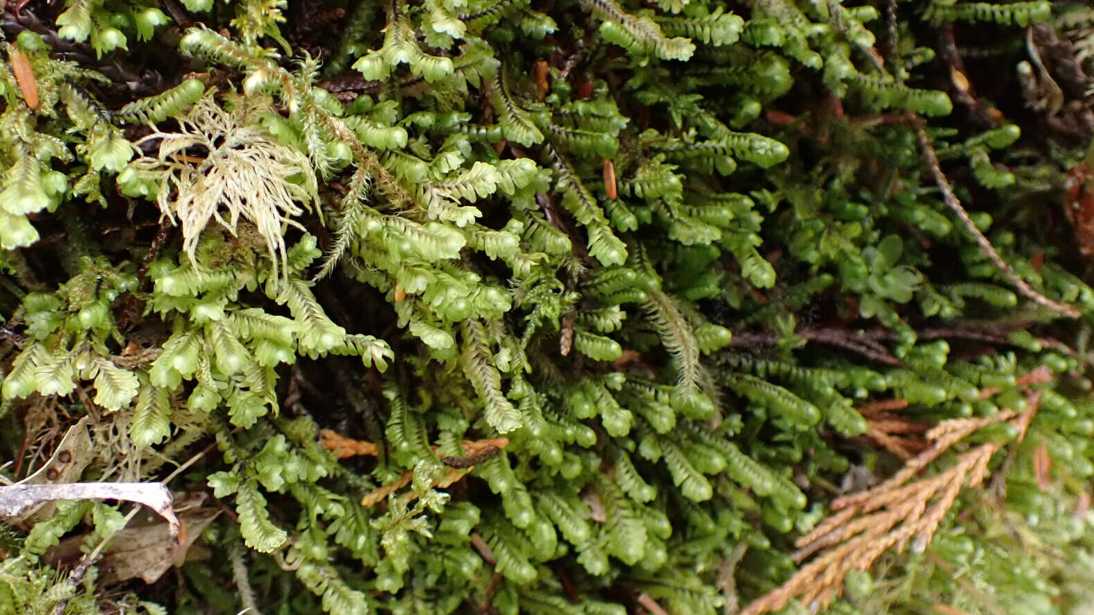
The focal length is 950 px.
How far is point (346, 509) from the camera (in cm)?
12.8
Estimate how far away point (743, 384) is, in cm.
14.5
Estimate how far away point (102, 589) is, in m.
0.12
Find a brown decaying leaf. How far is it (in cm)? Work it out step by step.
Location: (144, 543)
Edge pixels: (47, 562), (216, 517)
Span in the image = sqrt((216 - 47)^2 + (562 - 517)^2) = 175 px
Real span: about 2.3 cm
Distance from the camera = focal length * real span / span in the image = 950 * 2.3 / 175 = 12.5 cm
